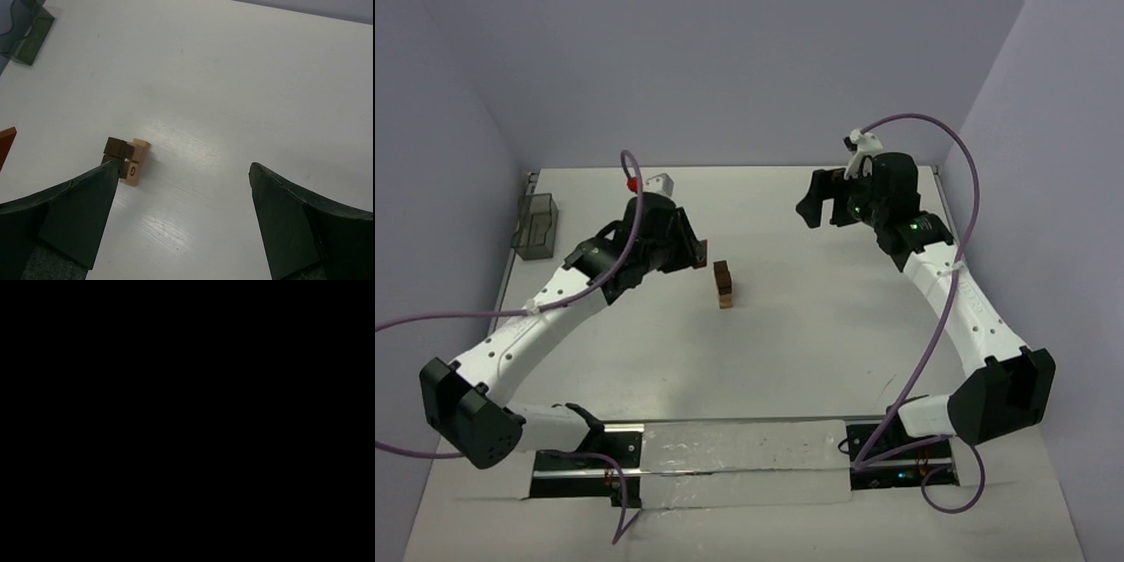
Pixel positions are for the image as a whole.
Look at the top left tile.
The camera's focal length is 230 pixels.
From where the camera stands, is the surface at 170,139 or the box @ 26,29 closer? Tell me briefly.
the surface at 170,139
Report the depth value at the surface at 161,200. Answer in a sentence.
The depth is 42.5 centimeters.
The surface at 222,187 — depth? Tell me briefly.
40.0 centimeters or so.
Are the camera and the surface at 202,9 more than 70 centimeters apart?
no
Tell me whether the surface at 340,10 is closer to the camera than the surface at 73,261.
no
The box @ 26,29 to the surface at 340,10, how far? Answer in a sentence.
They're about 78.8 centimeters apart.
